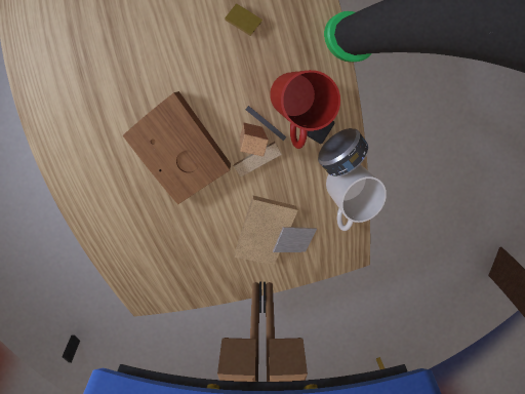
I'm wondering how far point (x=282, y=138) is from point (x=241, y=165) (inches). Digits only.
3

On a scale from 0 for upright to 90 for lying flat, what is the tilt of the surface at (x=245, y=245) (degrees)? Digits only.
89

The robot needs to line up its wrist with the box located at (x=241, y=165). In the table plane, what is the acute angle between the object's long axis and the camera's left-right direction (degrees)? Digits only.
29

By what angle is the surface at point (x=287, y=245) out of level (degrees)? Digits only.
16

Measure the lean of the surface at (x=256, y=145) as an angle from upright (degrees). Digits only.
90

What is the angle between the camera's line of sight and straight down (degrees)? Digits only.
27

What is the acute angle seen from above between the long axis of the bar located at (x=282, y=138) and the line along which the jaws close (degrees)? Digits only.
40

